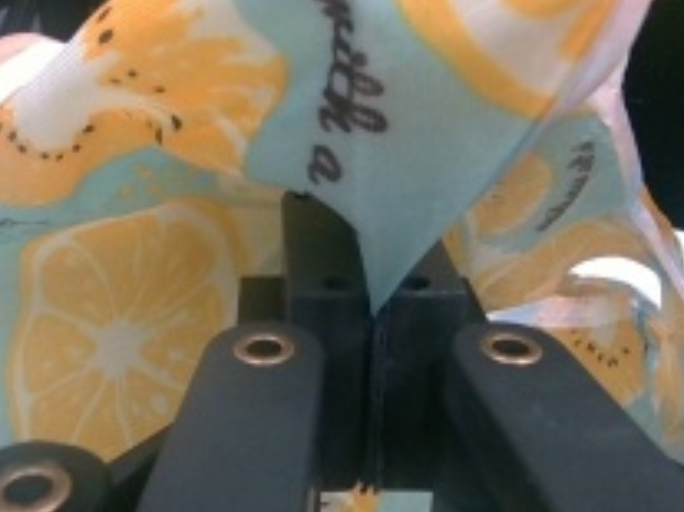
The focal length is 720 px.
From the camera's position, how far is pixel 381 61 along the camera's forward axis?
0.295 ft

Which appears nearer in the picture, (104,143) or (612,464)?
(612,464)

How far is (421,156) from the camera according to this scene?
0.315 ft

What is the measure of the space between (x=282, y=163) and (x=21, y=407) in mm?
84

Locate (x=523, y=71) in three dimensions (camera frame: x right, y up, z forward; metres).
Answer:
(0.022, 0.022, 0.088)

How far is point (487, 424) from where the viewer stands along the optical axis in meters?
0.071

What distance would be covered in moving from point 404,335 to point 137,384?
0.078 metres

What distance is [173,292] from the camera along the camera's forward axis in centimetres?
14.1

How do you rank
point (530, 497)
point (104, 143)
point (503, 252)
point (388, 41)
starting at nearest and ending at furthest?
point (530, 497) < point (388, 41) < point (104, 143) < point (503, 252)

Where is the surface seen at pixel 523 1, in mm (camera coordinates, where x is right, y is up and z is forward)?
(21, 29, 84)

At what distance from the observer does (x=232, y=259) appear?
0.136 m

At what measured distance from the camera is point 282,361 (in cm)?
7.6

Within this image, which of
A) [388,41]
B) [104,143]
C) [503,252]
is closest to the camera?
[388,41]

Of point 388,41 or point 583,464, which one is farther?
point 388,41

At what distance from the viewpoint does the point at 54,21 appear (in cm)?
144.4

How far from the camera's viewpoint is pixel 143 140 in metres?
0.115

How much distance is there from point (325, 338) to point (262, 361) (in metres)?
0.014

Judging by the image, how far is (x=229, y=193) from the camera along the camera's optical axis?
0.129 meters

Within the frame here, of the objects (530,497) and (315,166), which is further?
(315,166)

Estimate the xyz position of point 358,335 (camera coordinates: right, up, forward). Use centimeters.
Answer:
(0.2, -1.0, 8.9)

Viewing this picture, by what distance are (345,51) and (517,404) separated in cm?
4.9
